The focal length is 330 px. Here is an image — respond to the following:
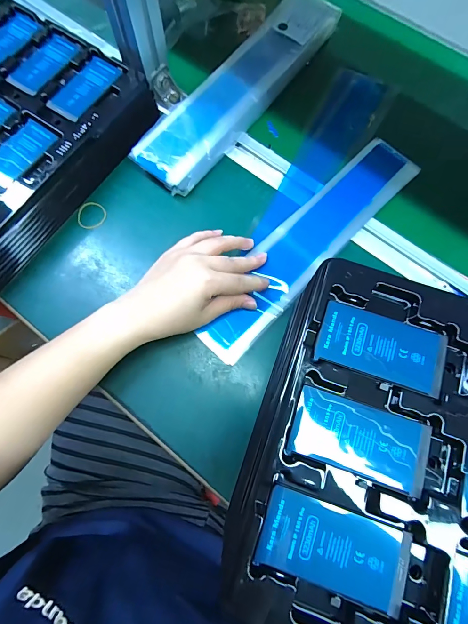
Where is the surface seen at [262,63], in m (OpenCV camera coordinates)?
(0.035, -0.307, 0.403)

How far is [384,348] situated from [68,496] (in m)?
0.409

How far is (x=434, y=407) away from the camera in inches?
8.13

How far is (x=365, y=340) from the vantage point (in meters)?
0.225

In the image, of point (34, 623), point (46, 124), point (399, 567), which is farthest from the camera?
point (46, 124)

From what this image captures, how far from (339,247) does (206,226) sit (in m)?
0.153

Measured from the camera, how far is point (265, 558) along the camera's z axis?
190 millimetres

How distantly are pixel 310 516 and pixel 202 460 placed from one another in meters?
0.142

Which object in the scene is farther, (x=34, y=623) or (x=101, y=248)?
(x=101, y=248)

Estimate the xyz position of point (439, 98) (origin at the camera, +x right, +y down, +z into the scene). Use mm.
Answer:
(271, -281, 429)

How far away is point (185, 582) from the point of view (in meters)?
0.228

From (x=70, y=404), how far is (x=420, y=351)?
29.8 centimetres

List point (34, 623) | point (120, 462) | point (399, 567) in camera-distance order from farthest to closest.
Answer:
point (120, 462) → point (399, 567) → point (34, 623)

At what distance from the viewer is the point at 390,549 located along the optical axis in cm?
19.3

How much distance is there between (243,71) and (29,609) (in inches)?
20.29

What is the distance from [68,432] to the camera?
41.9cm

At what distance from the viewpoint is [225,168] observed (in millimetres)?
396

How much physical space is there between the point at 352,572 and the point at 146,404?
0.216 metres

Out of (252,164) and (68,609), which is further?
(252,164)

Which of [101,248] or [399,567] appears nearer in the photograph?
[399,567]

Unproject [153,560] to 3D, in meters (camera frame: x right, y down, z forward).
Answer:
(-0.058, 0.178, 0.234)

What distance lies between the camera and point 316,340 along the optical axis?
0.226 meters

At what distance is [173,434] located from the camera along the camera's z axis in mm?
322
